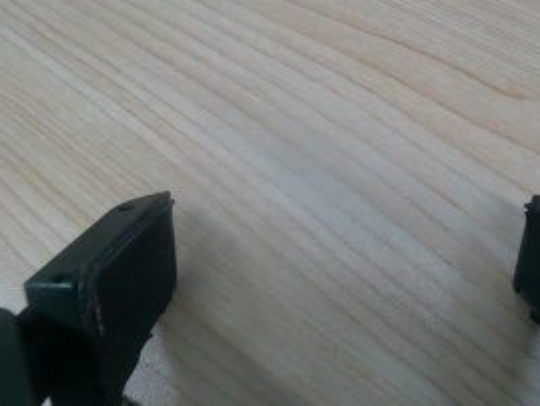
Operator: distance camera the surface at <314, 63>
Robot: Maybe 14.1 centimeters.
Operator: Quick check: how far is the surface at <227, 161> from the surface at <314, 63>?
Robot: They're about 4.3 centimeters apart.
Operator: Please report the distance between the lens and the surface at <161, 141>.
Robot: Depth: 13.8 centimeters.
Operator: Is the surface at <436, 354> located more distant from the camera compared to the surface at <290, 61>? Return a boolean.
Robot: false
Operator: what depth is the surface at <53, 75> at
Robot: Estimated at 15.4 centimeters.
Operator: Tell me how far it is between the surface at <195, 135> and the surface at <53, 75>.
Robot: Straight line: 5.9 centimeters.
